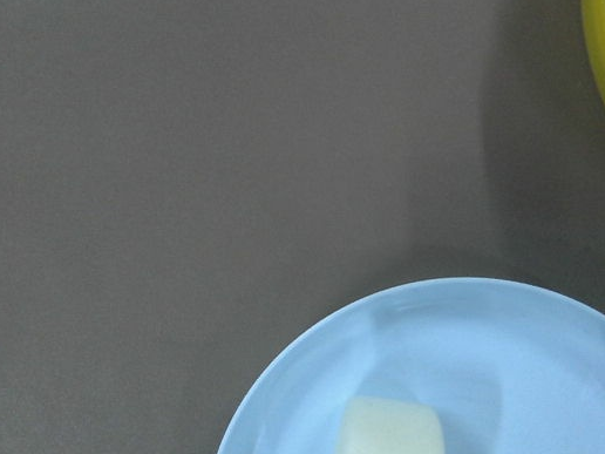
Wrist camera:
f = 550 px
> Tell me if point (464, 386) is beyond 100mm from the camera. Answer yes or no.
Yes.
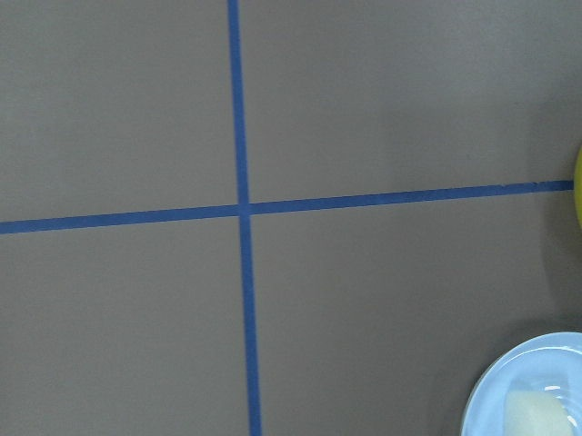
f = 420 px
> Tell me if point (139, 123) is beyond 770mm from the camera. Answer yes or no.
No.
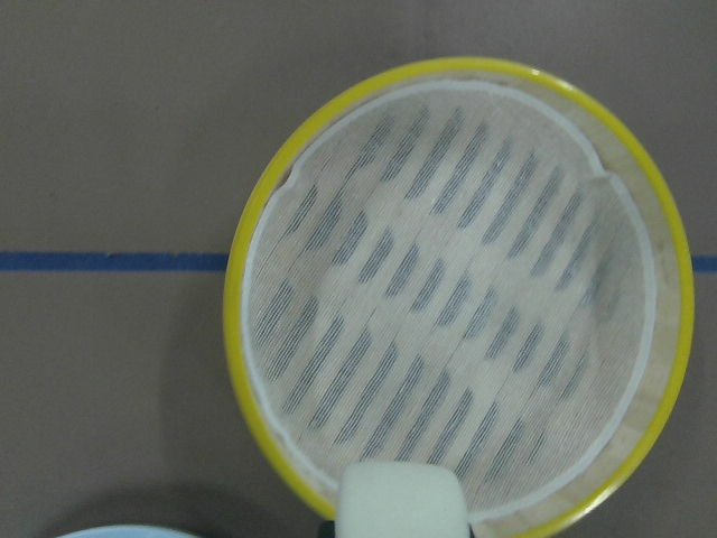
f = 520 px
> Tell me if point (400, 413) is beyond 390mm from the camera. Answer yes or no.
No.
